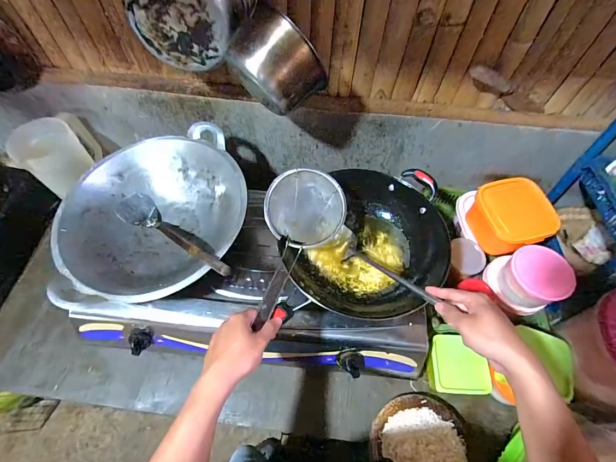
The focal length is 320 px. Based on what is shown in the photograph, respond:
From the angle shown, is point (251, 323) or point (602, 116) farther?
point (602, 116)

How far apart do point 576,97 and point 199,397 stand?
2.735 feet

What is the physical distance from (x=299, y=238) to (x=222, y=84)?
14.65 inches

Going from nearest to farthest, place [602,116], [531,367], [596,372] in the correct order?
[531,367] < [596,372] < [602,116]

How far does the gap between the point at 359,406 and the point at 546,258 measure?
46.9 centimetres

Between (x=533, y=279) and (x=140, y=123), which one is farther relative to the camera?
(x=140, y=123)

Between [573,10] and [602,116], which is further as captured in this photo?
[602,116]

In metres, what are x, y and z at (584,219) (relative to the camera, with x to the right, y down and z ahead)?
(0.710, -0.029, 0.828)

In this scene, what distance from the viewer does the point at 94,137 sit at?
0.851m

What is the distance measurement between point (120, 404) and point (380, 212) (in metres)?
0.663

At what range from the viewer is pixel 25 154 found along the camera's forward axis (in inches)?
27.39

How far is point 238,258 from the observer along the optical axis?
673mm

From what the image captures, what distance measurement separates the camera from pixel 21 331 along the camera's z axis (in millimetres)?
718

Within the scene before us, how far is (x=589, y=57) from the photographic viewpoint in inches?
22.39

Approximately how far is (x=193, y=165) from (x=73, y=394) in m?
0.524

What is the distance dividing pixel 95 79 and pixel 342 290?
2.353 ft

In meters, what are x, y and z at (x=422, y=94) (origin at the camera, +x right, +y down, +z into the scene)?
(0.233, -0.278, 0.655)

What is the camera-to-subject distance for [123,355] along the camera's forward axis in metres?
0.685

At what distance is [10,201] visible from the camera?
0.757 meters

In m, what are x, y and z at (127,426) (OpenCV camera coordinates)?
(-0.664, 0.718, 1.185)

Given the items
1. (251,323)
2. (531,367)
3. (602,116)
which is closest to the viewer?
(531,367)

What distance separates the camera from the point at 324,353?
0.632 metres

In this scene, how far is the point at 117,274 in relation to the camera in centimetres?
59.4
